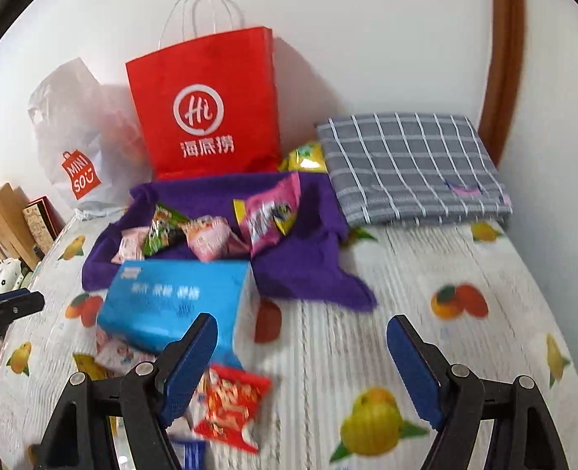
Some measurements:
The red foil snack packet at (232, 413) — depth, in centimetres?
It's 16.0 cm away.

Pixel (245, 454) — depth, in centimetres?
It's 14.8 cm away.

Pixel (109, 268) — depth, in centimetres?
It's 27.4 cm away.

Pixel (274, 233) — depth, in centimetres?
It's 31.0 cm away.

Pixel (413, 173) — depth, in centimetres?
It's 37.4 cm away.

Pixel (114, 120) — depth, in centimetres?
It's 35.2 cm away.

